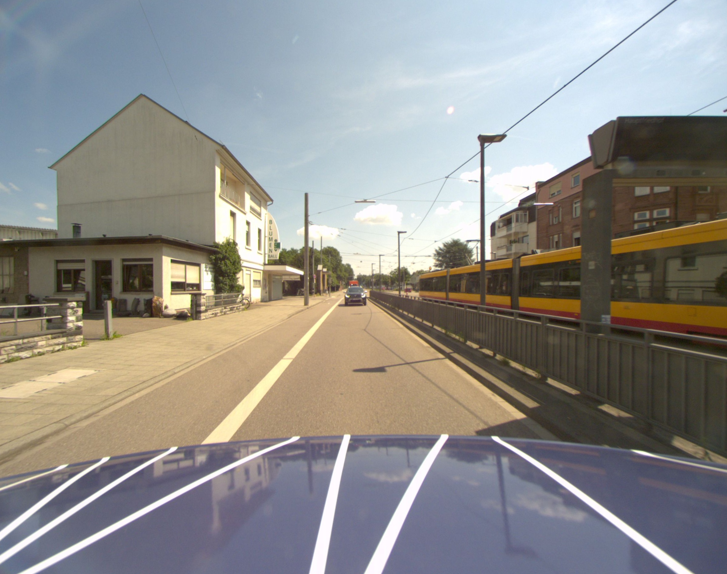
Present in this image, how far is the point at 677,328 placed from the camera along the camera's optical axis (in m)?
8.27

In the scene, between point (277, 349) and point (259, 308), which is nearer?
point (277, 349)

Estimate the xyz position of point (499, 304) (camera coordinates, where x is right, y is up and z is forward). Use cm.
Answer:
(803, -105, 1773)

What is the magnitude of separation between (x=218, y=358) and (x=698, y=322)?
12.1 metres

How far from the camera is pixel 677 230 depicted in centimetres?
884

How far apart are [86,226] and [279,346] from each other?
20665 millimetres

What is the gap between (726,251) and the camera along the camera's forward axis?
24.2 feet

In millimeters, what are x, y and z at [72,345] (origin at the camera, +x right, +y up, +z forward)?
(-6640, -1327, 6163)

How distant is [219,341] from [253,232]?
17184 mm

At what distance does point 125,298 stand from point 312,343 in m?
9.92

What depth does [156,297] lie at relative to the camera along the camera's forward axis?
1208cm

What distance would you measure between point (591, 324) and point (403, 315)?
1166 centimetres

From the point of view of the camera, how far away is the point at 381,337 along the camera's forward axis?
9383 millimetres

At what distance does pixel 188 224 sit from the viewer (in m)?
17.3

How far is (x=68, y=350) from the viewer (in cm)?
607

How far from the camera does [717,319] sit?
7415 mm

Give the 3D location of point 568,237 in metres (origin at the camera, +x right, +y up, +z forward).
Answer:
(22.28, 5.41, 33.08)

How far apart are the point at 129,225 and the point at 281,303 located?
40.4 ft

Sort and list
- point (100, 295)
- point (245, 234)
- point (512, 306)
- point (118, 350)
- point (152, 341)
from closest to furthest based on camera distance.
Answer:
1. point (118, 350)
2. point (152, 341)
3. point (100, 295)
4. point (512, 306)
5. point (245, 234)

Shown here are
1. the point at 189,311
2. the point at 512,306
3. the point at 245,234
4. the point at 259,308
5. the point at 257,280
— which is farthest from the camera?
the point at 257,280

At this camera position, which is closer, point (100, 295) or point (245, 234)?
point (100, 295)

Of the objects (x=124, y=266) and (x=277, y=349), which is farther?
(x=124, y=266)

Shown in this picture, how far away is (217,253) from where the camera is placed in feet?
54.1
